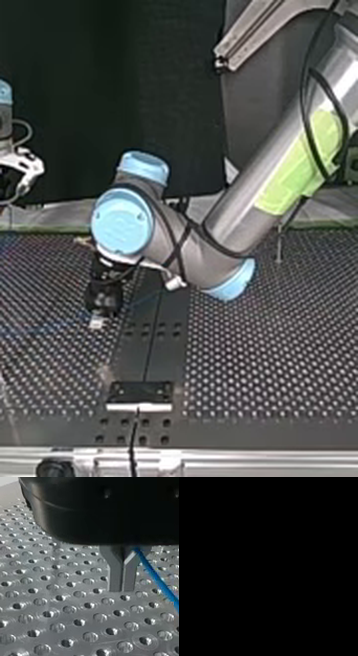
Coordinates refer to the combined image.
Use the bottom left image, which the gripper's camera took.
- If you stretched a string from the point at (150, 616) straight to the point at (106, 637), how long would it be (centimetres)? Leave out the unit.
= 3.8
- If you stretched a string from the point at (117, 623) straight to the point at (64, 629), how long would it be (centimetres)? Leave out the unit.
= 3.3
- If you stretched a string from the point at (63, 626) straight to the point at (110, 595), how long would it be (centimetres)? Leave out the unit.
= 4.8
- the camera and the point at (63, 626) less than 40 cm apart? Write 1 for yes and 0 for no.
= 1
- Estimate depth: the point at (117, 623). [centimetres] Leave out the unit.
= 19.3
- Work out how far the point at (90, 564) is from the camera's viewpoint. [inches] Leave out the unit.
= 10.3
